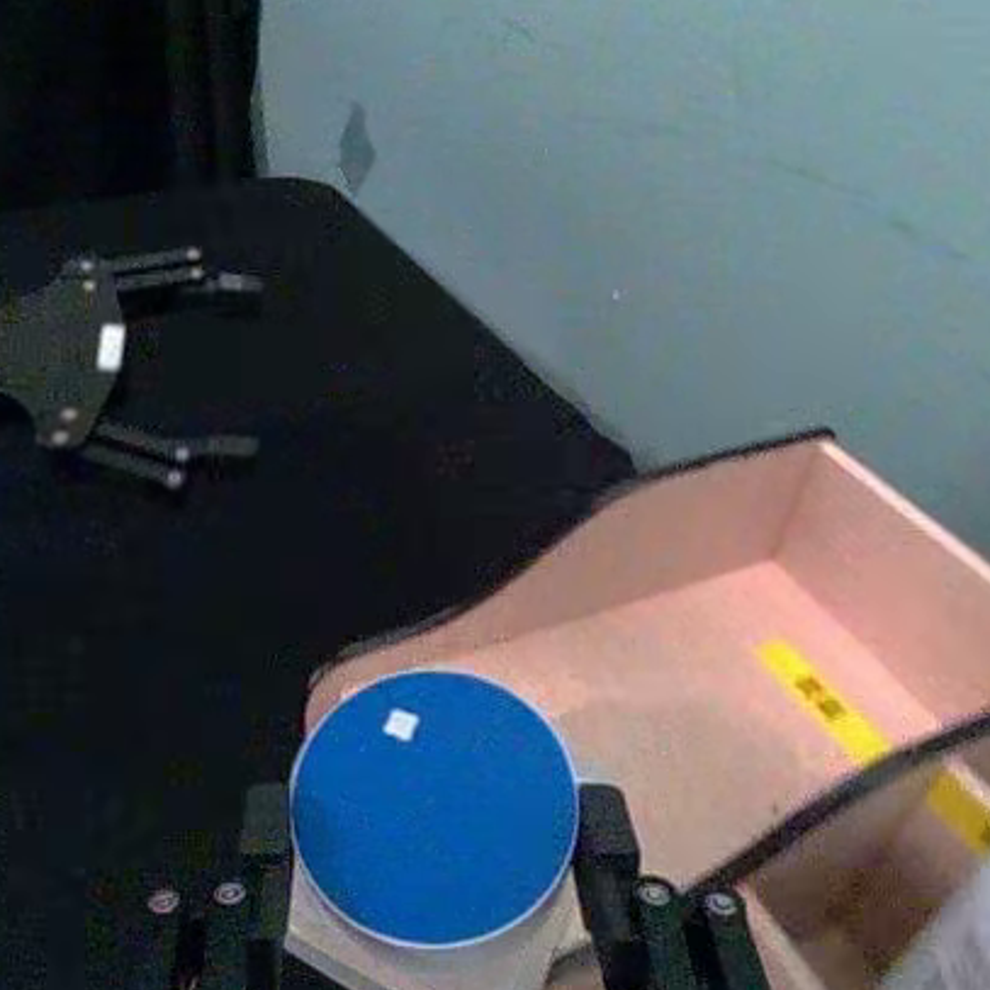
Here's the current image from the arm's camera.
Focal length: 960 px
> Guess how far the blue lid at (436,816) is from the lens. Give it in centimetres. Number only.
15.4
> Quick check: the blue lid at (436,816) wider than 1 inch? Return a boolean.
True
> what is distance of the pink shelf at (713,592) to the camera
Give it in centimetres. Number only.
33.9
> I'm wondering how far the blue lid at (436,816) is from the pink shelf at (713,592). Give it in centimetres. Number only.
21.5
